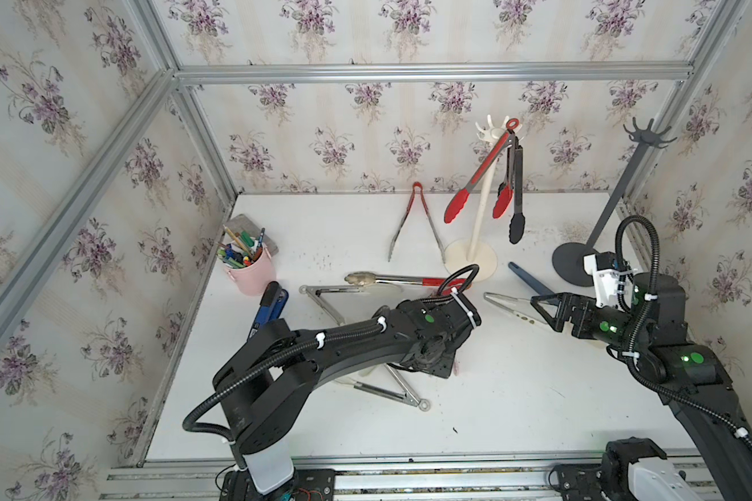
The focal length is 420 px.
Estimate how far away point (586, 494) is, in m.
0.74
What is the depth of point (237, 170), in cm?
120.1
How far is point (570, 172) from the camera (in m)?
1.24
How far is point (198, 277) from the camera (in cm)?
110.1
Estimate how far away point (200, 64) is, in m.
0.96
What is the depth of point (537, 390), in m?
0.87
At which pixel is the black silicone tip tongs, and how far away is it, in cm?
(517, 225), 87.7 cm
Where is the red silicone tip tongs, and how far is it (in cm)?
(459, 199), 83.9 cm
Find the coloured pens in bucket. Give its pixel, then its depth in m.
(241, 249), 0.976 m
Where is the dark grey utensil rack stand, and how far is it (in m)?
(569, 257), 1.100 m
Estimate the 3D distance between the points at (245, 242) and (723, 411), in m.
0.93
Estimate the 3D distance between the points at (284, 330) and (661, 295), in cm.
48.8
